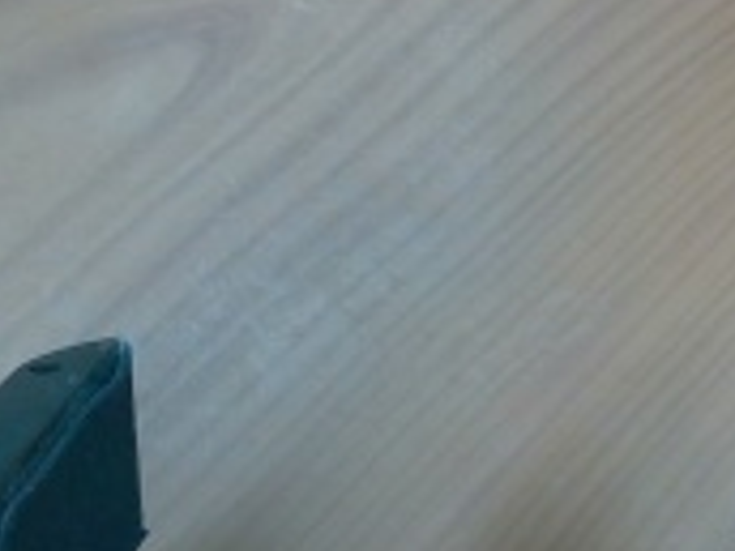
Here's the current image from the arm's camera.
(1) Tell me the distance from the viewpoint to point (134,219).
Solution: around 14 cm
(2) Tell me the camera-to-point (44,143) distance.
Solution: around 14 cm
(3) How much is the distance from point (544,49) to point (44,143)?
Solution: around 8 cm
